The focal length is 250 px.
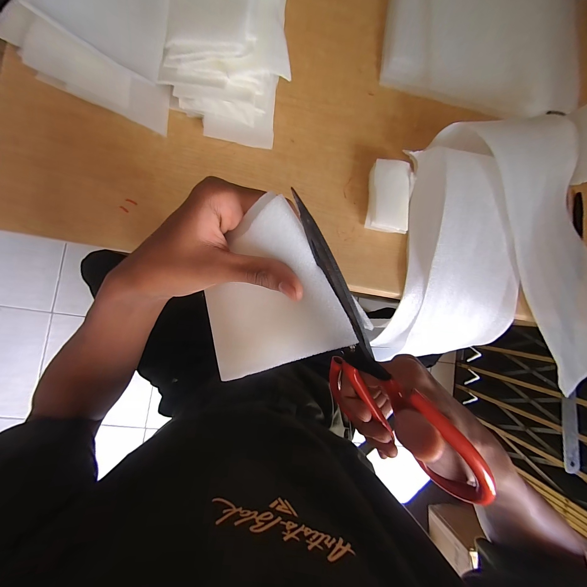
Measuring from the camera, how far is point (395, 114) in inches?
14.71

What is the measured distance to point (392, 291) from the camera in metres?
0.365

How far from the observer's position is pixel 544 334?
391mm

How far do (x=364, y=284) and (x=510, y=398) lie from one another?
3.577 feet

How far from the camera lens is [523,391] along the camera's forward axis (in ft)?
3.044

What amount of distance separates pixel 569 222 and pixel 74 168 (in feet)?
2.302

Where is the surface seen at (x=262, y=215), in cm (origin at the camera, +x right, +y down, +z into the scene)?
(-1.7, -4.4, 14.2)

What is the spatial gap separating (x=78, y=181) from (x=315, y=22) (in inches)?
15.01

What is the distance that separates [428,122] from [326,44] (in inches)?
7.23

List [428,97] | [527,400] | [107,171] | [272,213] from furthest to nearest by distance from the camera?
1. [527,400]
2. [428,97]
3. [107,171]
4. [272,213]

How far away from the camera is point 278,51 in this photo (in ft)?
0.961

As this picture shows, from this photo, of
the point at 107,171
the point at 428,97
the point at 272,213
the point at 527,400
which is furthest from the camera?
the point at 527,400

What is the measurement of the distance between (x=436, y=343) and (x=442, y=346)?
1.6 centimetres

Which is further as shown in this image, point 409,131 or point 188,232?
point 409,131

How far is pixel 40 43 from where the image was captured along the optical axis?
25.7cm

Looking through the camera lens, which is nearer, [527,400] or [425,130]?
[425,130]

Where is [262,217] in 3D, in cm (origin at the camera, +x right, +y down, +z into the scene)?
(-1.7, -4.3, 14.2)

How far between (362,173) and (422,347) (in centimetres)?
29.9

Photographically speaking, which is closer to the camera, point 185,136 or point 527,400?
point 185,136

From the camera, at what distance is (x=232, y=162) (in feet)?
1.108

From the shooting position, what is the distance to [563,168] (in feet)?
1.150

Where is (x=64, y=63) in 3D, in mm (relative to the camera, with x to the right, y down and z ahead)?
(-241, -243, 266)

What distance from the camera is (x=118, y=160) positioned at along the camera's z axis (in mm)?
323
